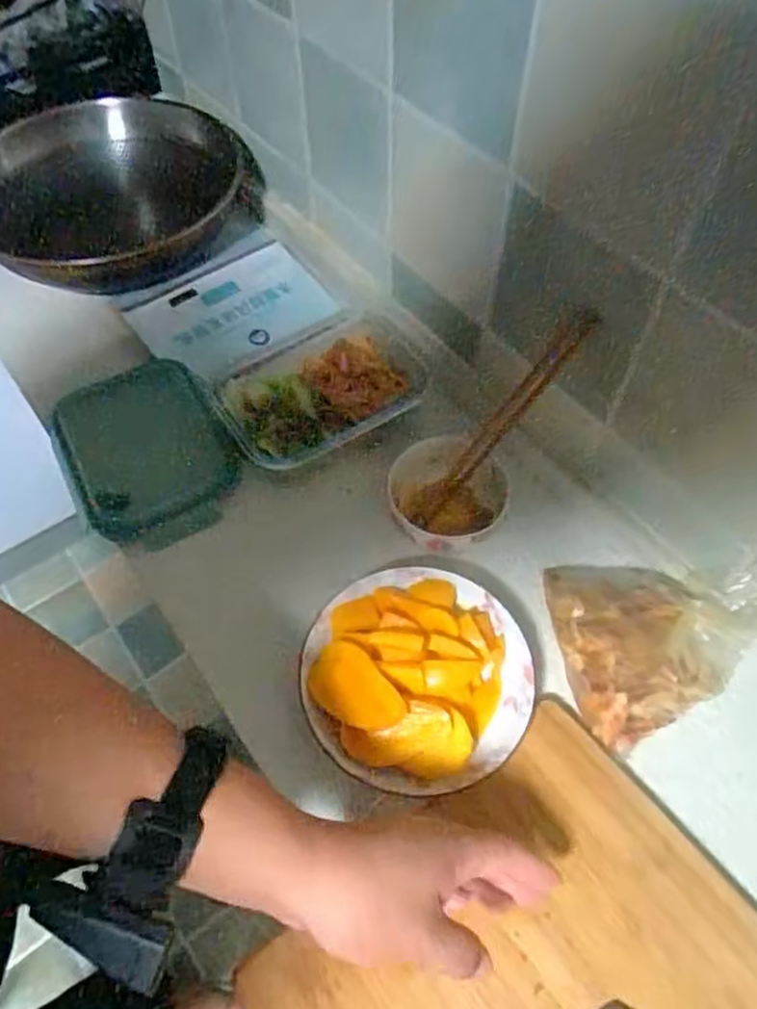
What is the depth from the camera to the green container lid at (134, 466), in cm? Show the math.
Edge pixels: (109, 377), (182, 538)
Actual size parallel to the image plane ≈ 17.6 cm
Size in the image = √((182 − 109)² + (538 − 377)²) = 177 px
Focal length ≈ 670 px
Distance from the camera = focal length × actual size / size in the image = 670 × 17.6 / 177 = 66.6 cm
